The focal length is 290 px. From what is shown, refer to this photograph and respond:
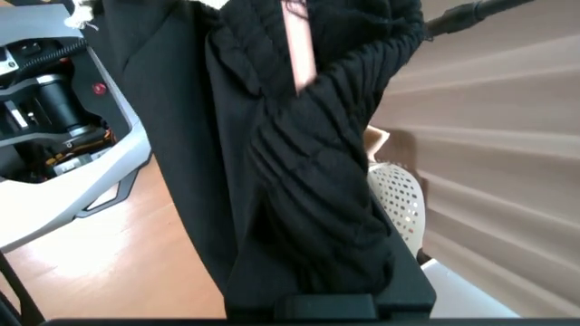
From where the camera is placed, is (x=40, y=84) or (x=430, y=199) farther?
(x=430, y=199)

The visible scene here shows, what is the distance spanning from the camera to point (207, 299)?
4.303 feet

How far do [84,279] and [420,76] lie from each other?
4.786ft

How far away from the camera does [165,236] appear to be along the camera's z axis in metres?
1.200

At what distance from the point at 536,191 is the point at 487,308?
628mm

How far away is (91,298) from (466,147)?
1.491 metres

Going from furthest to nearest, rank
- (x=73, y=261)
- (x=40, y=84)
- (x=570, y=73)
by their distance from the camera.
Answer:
1. (x=73, y=261)
2. (x=40, y=84)
3. (x=570, y=73)

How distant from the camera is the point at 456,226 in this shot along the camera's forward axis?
1.104m

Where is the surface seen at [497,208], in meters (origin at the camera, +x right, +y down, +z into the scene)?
(0.626, 0.136, 0.864)

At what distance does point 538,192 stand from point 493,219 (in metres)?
0.204

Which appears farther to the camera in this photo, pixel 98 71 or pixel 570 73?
pixel 98 71

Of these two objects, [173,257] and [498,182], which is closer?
[498,182]

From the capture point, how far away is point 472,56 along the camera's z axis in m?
0.750

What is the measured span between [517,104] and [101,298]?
5.101ft

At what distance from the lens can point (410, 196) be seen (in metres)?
1.169

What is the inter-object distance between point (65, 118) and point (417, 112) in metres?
1.128

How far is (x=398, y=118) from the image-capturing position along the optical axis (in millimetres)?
1167

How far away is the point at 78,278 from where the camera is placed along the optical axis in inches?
44.39

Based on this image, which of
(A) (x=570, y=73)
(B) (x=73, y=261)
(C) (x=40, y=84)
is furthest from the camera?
(B) (x=73, y=261)

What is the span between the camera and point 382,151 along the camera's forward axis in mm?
1358

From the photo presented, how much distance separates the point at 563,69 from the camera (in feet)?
1.884

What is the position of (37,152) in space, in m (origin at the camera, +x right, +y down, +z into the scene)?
(-0.767, -0.033, 0.885)

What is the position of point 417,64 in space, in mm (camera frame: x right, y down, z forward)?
(422, -321, 945)
